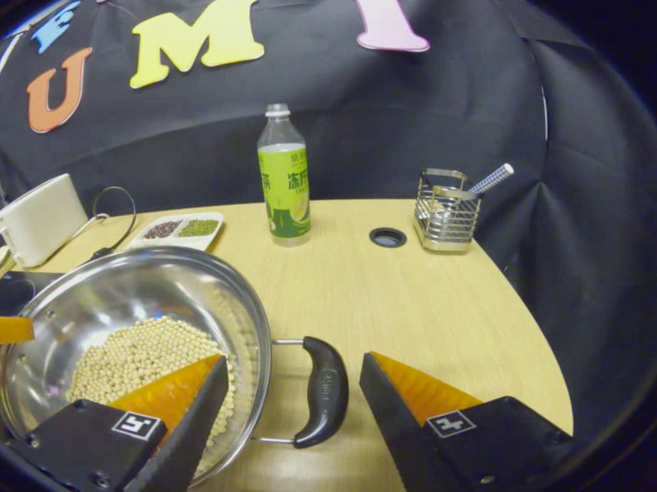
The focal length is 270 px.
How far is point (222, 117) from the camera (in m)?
0.528
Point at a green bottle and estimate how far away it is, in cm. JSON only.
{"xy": [282, 145], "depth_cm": 29.9}
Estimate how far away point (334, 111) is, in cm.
50.7
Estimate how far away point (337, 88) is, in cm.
47.1
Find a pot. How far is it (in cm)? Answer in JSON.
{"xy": [146, 283], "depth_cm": 25.5}
